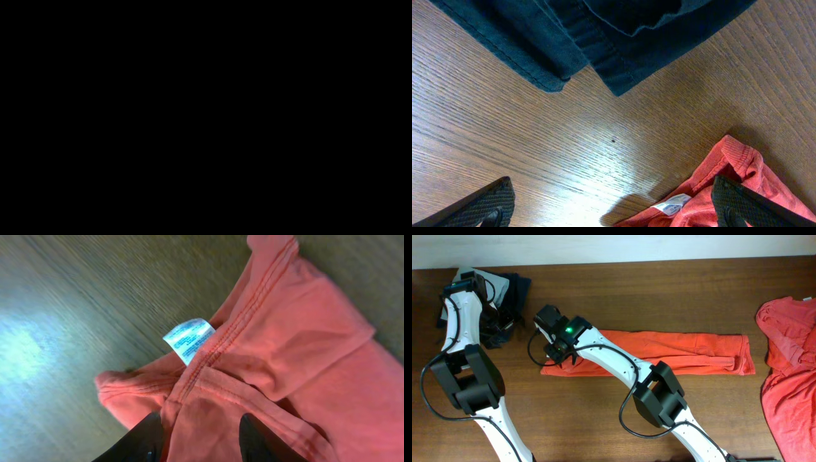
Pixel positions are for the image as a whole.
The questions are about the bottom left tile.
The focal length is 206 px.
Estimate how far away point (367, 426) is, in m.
0.12
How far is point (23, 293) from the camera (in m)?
0.17
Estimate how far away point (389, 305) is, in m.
0.14
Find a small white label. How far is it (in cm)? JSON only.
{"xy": [188, 338], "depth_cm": 14.8}
